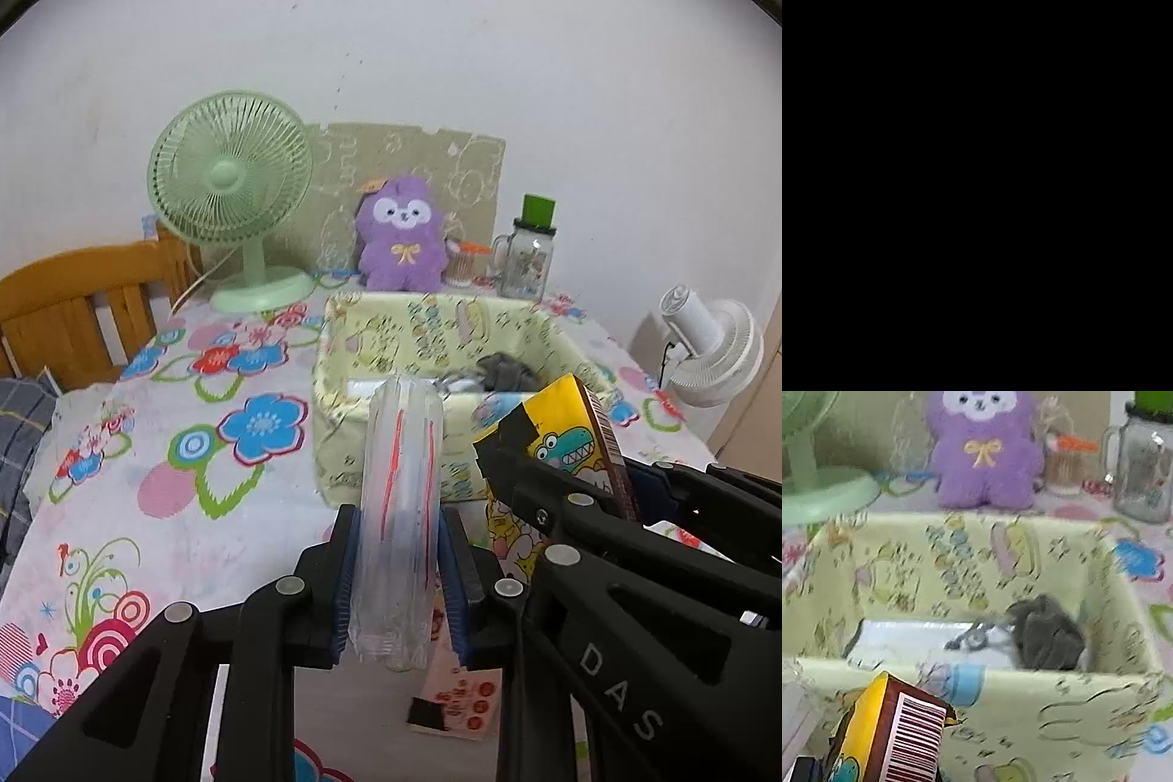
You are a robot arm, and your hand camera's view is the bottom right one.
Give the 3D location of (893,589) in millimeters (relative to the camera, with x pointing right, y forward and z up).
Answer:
(-61, 332, -2)

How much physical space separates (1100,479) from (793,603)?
0.51 metres

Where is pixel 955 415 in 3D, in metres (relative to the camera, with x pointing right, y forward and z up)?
(-0.018, 0.536, 0.211)

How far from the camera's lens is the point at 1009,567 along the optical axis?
319 millimetres

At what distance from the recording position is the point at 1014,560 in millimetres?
316

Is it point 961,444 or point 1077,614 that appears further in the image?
point 961,444

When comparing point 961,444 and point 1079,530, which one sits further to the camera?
point 961,444

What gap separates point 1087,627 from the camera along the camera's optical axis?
302mm

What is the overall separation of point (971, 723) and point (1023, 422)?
44.3cm

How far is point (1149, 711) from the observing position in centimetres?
18.8

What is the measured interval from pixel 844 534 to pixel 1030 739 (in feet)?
0.63

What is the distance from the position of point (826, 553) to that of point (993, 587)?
4.67 inches

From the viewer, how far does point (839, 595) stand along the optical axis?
0.31m

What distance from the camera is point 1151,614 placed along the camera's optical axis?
1.269ft

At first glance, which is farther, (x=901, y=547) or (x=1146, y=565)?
(x=1146, y=565)

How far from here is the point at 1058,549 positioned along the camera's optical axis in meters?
0.31

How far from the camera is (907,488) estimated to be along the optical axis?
622 mm

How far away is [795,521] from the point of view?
534 millimetres

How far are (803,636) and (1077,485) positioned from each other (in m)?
0.46

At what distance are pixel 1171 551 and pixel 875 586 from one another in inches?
13.38

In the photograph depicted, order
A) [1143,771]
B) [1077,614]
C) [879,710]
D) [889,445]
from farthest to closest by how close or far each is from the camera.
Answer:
1. [889,445]
2. [1077,614]
3. [1143,771]
4. [879,710]

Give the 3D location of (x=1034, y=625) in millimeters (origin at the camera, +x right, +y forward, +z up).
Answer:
(34, 265, -22)

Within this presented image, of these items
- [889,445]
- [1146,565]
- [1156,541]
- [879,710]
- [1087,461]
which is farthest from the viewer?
[889,445]
